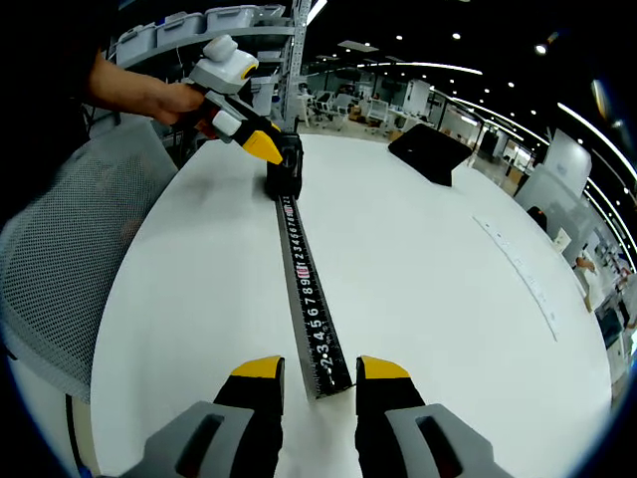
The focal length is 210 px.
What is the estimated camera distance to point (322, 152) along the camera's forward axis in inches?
17.67

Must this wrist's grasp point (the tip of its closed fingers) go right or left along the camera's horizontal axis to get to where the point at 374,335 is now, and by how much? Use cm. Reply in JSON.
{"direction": "right", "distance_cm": 4.0}

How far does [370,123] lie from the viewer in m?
3.884

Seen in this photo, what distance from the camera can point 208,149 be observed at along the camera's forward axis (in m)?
0.431

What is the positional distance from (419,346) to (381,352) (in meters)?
0.037

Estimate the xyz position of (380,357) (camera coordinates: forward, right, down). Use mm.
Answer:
(146, 47, 80)

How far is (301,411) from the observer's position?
0.111 metres

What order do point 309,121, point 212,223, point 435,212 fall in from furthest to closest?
point 309,121, point 435,212, point 212,223

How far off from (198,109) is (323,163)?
26.6 cm

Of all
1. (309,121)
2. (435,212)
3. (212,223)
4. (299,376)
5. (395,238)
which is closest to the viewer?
(299,376)

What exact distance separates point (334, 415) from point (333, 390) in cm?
2.3

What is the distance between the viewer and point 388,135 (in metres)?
3.709

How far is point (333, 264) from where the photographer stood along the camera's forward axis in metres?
0.208

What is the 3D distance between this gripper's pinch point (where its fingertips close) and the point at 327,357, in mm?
8

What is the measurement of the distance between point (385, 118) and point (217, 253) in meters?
4.735

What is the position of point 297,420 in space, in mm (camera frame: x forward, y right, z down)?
(106, -15, 109)

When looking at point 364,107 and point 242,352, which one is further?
point 364,107

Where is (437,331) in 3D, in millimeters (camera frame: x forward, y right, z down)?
(166, 109, 72)

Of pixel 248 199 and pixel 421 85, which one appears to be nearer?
pixel 248 199

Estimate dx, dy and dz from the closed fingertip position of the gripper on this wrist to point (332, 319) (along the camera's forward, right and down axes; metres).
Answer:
(0.040, 0.006, -0.009)

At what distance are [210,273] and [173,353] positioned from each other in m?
0.083

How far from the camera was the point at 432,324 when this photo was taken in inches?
6.73

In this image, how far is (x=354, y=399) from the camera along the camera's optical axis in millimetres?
120

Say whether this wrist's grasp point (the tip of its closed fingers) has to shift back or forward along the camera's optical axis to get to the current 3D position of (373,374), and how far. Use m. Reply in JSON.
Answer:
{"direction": "back", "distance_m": 0.043}

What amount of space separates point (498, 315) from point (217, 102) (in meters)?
0.418

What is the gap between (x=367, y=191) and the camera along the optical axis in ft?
1.086

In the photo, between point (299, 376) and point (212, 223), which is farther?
point (212, 223)
